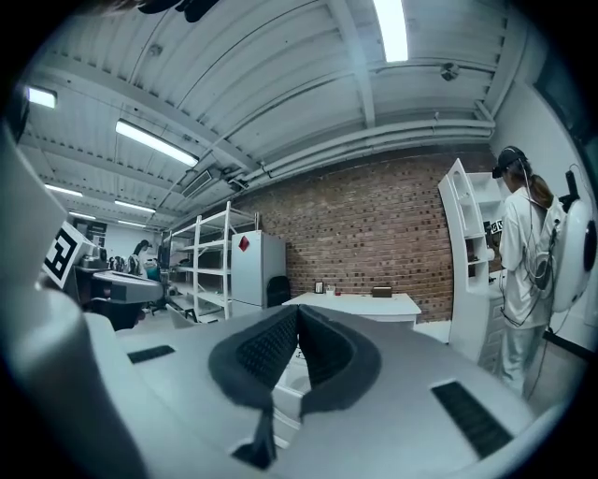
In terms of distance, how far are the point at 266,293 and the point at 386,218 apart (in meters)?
1.588

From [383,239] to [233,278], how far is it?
1828 millimetres

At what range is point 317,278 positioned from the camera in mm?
1749

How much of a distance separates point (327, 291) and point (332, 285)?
0.124 meters

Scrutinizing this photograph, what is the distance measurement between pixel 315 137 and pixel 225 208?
221.4 cm

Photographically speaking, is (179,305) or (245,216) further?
(179,305)

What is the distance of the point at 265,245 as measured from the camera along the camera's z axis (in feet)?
5.102

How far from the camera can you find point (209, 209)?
306.3 centimetres

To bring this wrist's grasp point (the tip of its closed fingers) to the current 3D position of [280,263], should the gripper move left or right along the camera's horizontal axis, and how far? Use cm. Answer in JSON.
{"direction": "left", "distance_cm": 22.0}

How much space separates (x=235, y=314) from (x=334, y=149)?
2.377 metres

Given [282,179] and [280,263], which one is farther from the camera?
[282,179]

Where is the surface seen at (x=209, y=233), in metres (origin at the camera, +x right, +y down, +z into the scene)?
(-2.027, -0.096, 2.911)

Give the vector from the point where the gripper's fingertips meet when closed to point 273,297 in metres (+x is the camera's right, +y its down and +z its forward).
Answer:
(-0.275, 0.630, 1.398)

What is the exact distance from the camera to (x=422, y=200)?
126.2 cm

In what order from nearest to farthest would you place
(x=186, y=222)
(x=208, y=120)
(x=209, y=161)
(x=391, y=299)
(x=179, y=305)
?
(x=391, y=299) < (x=208, y=120) < (x=209, y=161) < (x=179, y=305) < (x=186, y=222)

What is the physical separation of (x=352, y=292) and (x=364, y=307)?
472mm

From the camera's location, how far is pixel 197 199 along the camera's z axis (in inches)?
106.31

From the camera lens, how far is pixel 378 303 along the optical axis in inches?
42.74

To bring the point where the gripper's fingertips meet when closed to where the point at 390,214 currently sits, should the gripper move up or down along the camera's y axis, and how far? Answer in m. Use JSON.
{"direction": "up", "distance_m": 0.316}

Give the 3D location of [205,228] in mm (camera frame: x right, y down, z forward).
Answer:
(-1851, -176, 2494)

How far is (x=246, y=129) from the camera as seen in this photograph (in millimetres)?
1544

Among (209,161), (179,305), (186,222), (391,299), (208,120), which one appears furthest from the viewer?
(186,222)

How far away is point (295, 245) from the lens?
1955mm

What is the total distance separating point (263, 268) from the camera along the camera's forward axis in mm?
1474

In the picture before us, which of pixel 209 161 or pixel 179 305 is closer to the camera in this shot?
pixel 209 161

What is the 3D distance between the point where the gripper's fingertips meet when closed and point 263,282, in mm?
1466

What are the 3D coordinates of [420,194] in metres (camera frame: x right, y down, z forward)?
(1.412, -0.501, 1.277)
